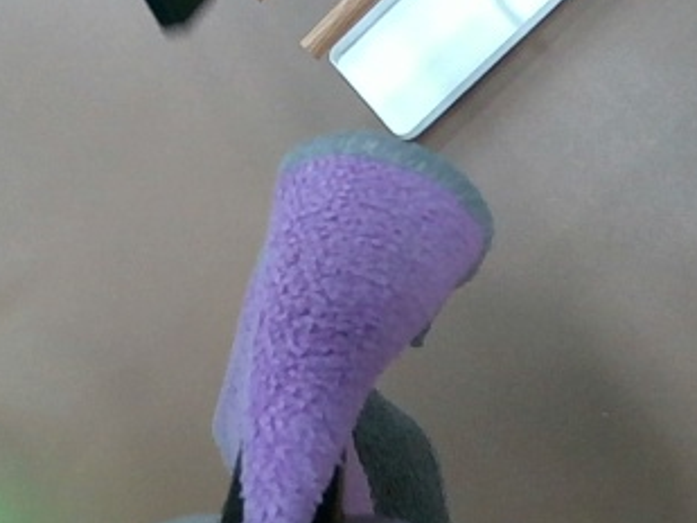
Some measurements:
Say the depth of the point at <172, 235>. 636 mm
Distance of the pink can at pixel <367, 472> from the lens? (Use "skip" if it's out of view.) skip
Does this frame include the cloth? Return a boolean. true
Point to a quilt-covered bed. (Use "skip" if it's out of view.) skip
